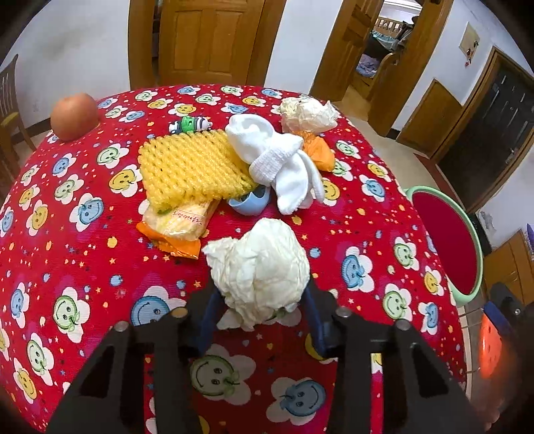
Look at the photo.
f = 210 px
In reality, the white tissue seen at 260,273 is 4.7 centimeters wide.
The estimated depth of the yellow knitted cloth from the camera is 12.5 centimeters.
